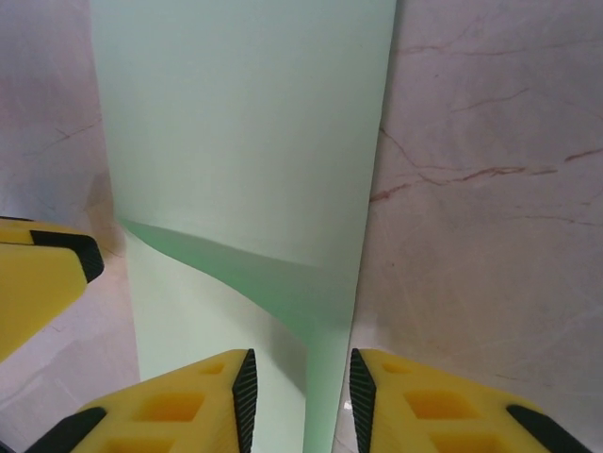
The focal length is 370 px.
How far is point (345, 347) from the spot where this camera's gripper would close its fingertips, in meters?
0.018

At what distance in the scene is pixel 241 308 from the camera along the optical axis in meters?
0.123

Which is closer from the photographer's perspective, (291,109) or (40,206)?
(291,109)

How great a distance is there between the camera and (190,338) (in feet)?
0.466

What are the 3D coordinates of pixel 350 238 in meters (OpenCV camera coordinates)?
(0.014, 0.003, 0.095)

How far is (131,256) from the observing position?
145 millimetres

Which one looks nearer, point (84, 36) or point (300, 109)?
point (300, 109)

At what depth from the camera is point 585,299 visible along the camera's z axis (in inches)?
2.87

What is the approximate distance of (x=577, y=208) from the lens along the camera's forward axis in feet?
0.227

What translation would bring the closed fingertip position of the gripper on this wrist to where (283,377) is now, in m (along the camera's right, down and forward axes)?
(-0.006, 0.015, 0.030)

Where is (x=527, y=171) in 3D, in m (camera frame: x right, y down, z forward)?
(0.045, -0.011, 0.071)

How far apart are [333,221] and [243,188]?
0.029m

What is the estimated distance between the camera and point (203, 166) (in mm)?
112

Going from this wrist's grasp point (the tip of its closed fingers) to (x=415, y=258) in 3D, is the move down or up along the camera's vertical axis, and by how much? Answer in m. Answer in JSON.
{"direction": "up", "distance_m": 0.028}

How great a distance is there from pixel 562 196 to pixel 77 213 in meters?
0.167

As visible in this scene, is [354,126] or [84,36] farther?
[84,36]

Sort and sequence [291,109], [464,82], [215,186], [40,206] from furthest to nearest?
[40,206], [215,186], [291,109], [464,82]

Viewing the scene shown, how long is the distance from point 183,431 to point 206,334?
3.19 inches

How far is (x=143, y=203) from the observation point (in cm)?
13.2

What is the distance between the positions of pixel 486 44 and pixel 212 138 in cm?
7.2

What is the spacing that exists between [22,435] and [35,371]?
10.7cm

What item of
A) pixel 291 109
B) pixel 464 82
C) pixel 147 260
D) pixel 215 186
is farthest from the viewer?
pixel 147 260

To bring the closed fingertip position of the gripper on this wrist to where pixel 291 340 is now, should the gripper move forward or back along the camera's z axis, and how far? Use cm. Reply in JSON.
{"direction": "forward", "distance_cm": 2.3}

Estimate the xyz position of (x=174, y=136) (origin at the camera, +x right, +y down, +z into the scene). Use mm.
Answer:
(-38, -28, 115)

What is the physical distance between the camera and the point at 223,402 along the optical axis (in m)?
0.065

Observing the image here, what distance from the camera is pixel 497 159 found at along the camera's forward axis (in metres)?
0.073

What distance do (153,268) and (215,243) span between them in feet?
0.120
